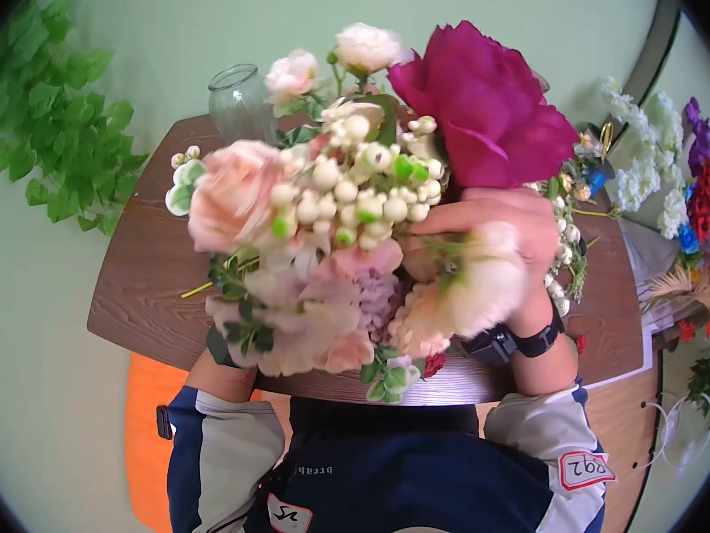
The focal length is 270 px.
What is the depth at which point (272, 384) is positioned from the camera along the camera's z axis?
0.317m

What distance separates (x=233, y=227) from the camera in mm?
108

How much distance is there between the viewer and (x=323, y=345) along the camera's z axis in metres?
0.135

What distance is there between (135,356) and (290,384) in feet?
2.273

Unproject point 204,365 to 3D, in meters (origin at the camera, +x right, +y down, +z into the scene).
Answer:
(-0.182, 0.121, 0.278)

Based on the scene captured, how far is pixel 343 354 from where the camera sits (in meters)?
0.153

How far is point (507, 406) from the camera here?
0.917 feet

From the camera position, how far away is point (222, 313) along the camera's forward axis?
0.418 feet

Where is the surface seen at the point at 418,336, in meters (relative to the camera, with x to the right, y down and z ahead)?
(0.034, 0.037, 0.140)

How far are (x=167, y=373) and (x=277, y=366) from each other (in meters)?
0.734

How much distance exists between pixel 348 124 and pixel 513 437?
0.360 meters

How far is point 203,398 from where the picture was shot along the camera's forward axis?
25.5 cm

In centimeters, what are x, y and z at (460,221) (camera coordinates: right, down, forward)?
(5.3, -2.2, 12.8)

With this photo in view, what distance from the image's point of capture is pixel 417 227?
14.4 cm

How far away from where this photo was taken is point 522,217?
0.118m
